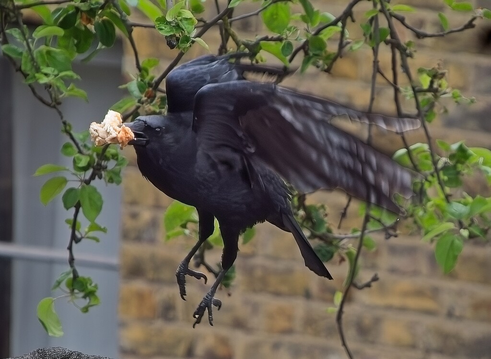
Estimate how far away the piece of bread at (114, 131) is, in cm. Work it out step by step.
Edges: (108, 110), (131, 141)
True size ≈ 4.4 cm
Apparent size = √((131 - 108)² + (141 - 110)²) = 39 px
Focal length ≈ 8650 px
Distance from the camera = focal length × true size / apparent size = 8650 × 4.4 / 39 = 975.9 cm
